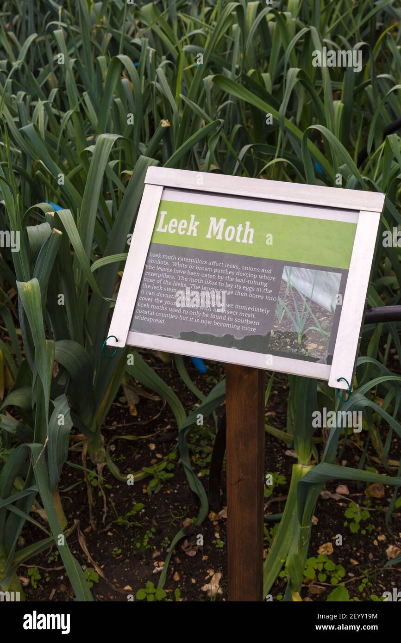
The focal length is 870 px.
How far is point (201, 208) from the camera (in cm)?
128.1
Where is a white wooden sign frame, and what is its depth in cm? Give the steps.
Location: (270, 194)
Opposite edges: (127, 257), (369, 278)
Span in pixels = sqrt((369 - 127)^2 + (278 - 257)^2) = 243 px
Physical span: about 34.1 cm
Depth = focal length * physical span / span in pixels = 870 * 34.1 / 243 = 122.1 cm
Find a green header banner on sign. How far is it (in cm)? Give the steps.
Location: (254, 233)
Opposite edges: (156, 222), (353, 245)
Span in pixels = sqrt((353 - 156)^2 + (245 - 222)^2) = 198 px
Physical span: about 28.2 cm
Depth = focal length * physical span / span in pixels = 870 * 28.2 / 198 = 123.9 cm
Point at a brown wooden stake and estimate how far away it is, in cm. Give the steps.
Location: (245, 481)
Opposite edges: (243, 366), (245, 599)
Span in pixels = sqrt((245 - 243)^2 + (599 - 366)^2) = 233 px
Physical span: about 36.4 cm
Depth = focal length * physical span / span in pixels = 870 * 36.4 / 233 = 135.9 cm
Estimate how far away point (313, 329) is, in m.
1.21
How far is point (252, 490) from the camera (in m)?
1.36
